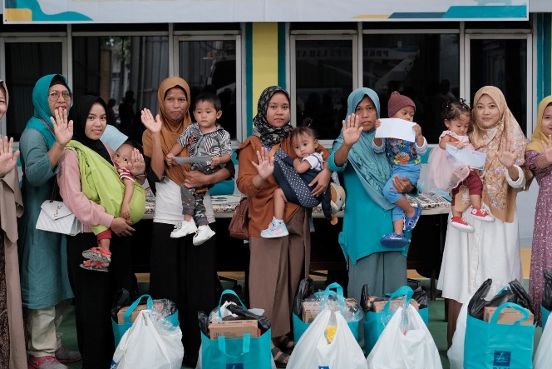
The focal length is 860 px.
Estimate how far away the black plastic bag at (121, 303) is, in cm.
437.1
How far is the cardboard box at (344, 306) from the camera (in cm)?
420.3
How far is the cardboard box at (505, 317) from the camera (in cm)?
415.6
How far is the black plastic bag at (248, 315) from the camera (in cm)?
402.5
